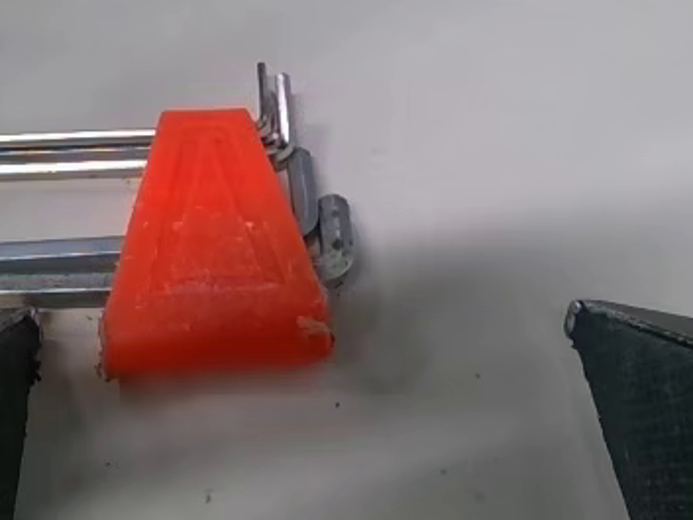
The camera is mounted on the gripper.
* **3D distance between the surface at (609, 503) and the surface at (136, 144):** 86 mm.
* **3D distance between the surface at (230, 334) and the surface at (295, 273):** 11 mm.
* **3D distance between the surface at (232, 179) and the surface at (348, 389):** 32 mm.
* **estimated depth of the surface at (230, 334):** 91 mm.
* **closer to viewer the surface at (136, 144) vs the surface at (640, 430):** The surface at (640, 430).
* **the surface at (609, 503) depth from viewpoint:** 98 mm.
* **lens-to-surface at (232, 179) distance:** 106 mm.
